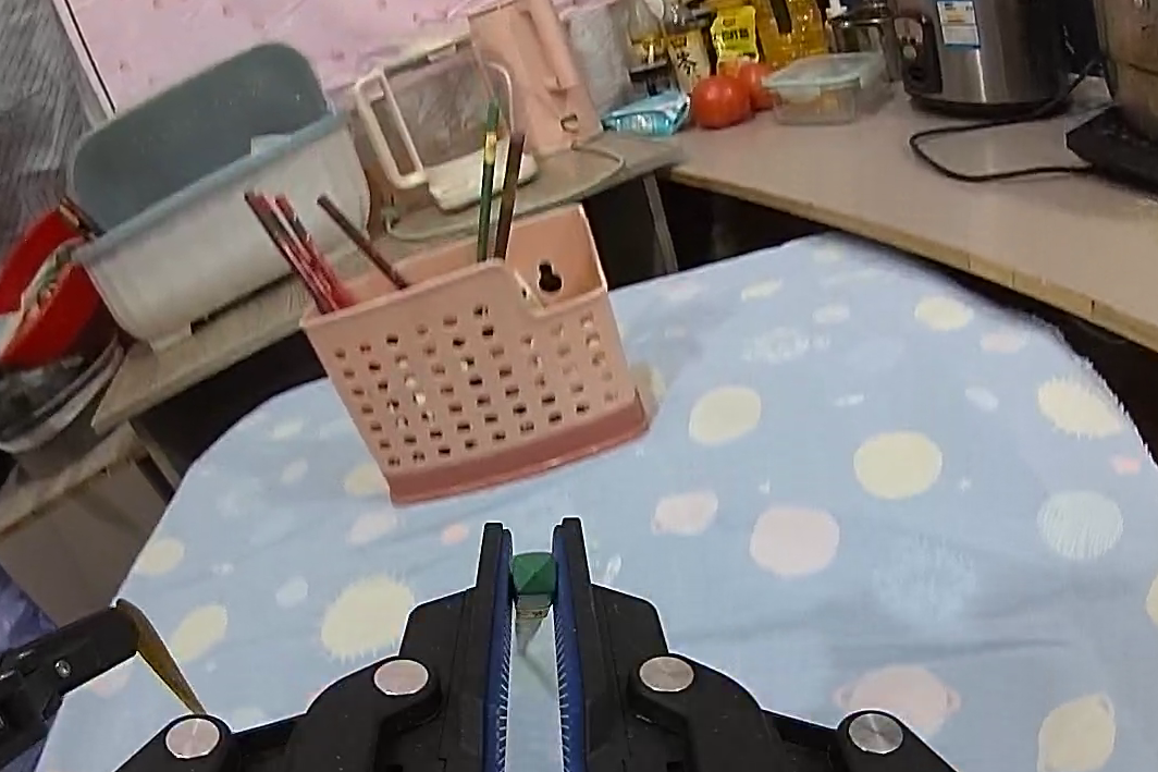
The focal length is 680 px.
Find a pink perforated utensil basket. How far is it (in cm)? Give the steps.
Position in the image: (472, 381)
Opposite edges: (346, 408), (613, 318)
Size in the image = sqrt((613 - 346)^2 + (408 - 318)^2) = 282 px
Physical size: about 18.1 cm
Depth = focal length * physical size / size in the image = 680 * 18.1 / 282 = 43.6 cm
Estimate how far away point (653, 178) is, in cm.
87.0
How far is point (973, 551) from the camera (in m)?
0.27
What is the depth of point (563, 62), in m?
0.88
